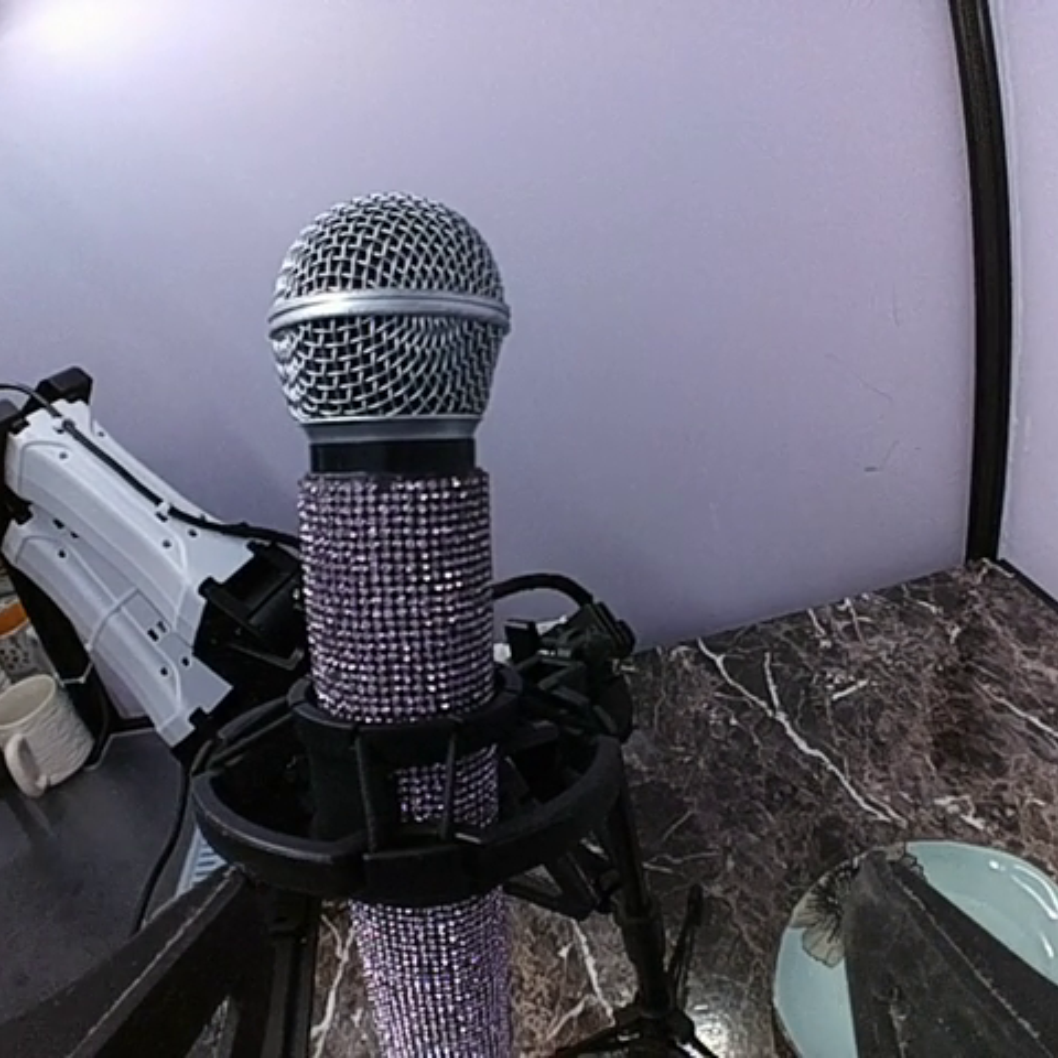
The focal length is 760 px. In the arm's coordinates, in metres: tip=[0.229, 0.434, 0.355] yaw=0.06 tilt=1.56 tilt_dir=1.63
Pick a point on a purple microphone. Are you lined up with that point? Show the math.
Purple microphone: at (389, 320)
Going straight down, the gripper lands: below the picture
Error right in the picture: about -0.022 m
Error up in the picture: about 0.072 m
Picture right, in the arm's axes = (cos(yaw), sin(yaw)) = (cos(0.06), sin(0.06)) = (0.998, 0.060)
Picture up, in the arm's axes = (-sin(yaw), cos(yaw)) = (-0.060, 0.998)
Move = error right * picture right + error up * picture up = -0.022 * (0.998, 0.060) + 0.072 * (-0.060, 0.998) = (-0.026, 0.071) m
Target = tip + move = (0.229, 0.434) + (-0.026, 0.071) = (0.203, 0.505) m
Length of the move = sqrt((-0.026)^2 + 0.071^2) = 0.076 m
Lined up (within 0.02 m)? 0.076 >= 0.02, so no
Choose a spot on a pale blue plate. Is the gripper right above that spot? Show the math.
Pale blue plate: at (997, 887)
Going straight down, the gripper lands: below the picture
Error right in the picture: about 0.237 m
Error up in the picture: about 0.189 m
Picture right, in the arm's axes = (cos(yaw), sin(yaw)) = (cos(0.06), sin(0.06)) = (0.998, 0.060)
Picture up, in the arm's axes = (-sin(yaw), cos(yaw)) = (-0.060, 0.998)
Move = error right * picture right + error up * picture up = 0.237 * (0.998, 0.060) + 0.189 * (-0.060, 0.998) = (0.225, 0.203) m
Target = tip + move = (0.229, 0.434) + (0.225, 0.203) = (0.454, 0.637) m
Length of the move = sqrt(0.225^2 + 0.203^2) = 0.303 m
Lined up (within 0.02 m)? 0.303 >= 0.02, so no
